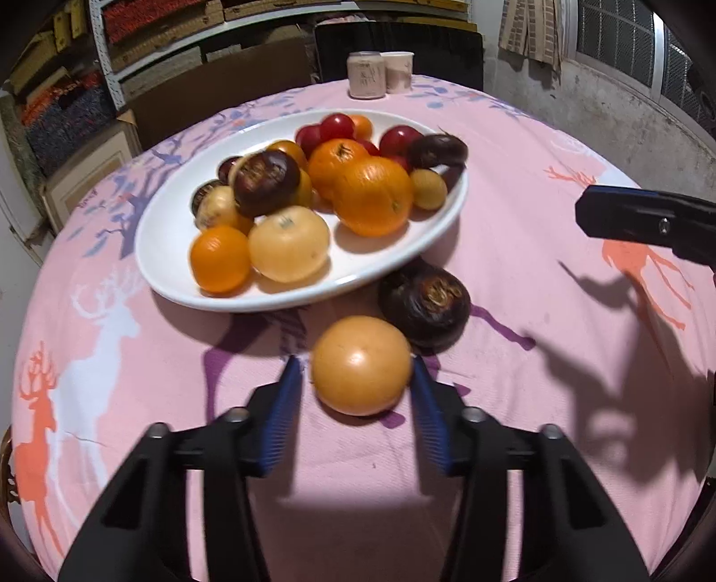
Input: Report the depth value at the round tan-yellow fruit @ 289,245. In cm, please. Answer in JSON.
Output: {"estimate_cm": 12.8}
Input: Quick one: is the round tan-yellow fruit @ 289,245 under 6cm wide? Answer in JSON.
Output: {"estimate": true}
Input: The white plate @ 168,231 and the paper cup @ 398,61: which of them is farther from the lens? Answer in JSON.
Output: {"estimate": "paper cup"}
